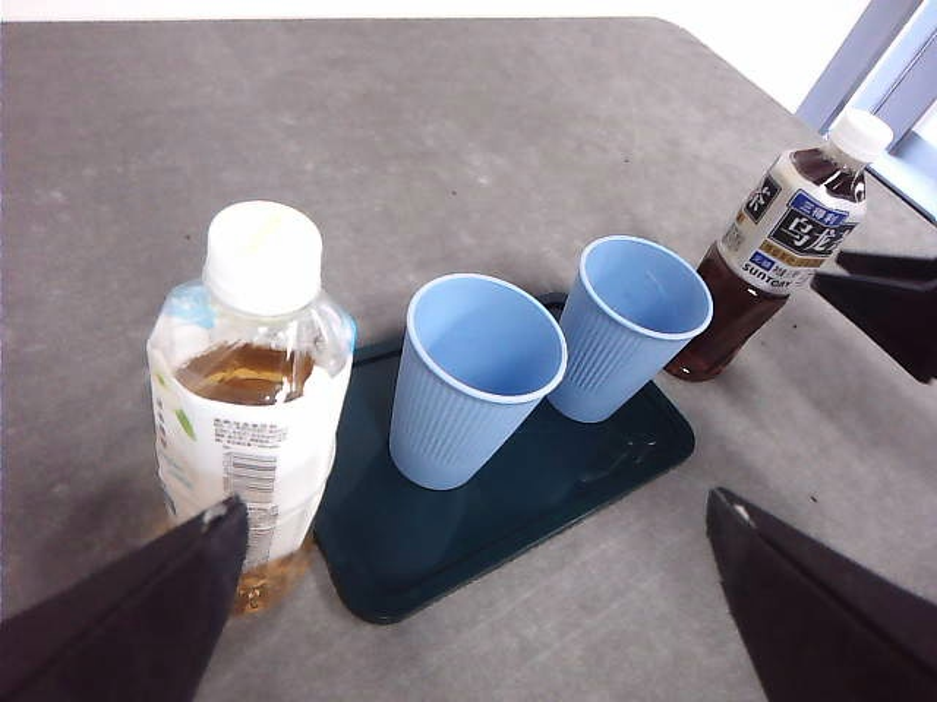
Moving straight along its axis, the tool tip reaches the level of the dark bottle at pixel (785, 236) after 295 mm.
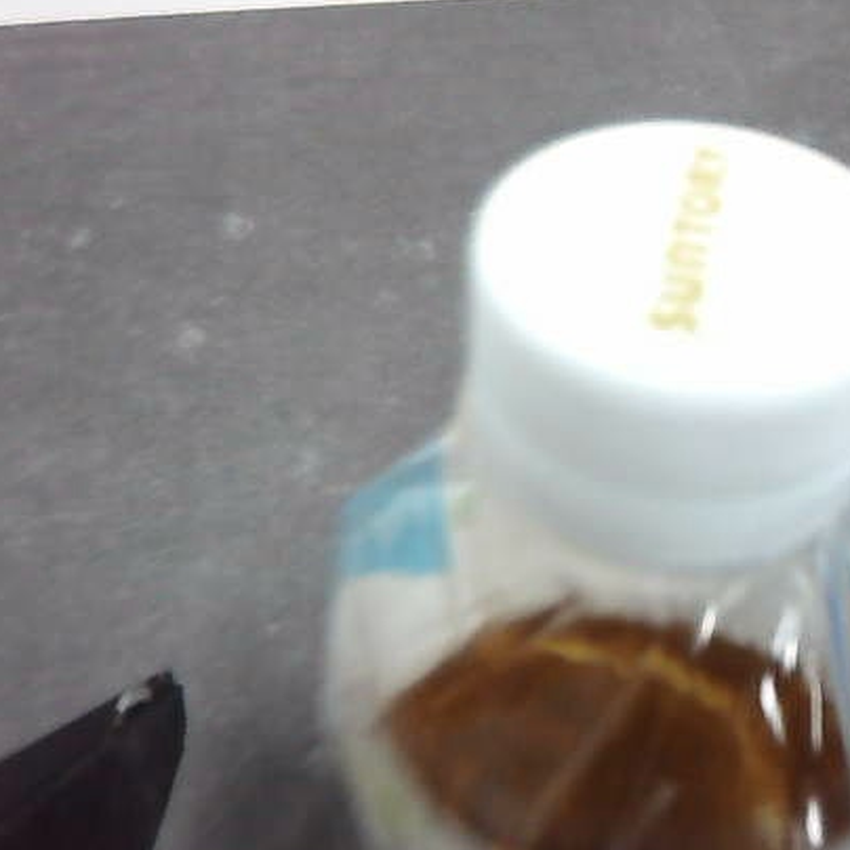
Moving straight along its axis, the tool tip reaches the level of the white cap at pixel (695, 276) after 27 mm.
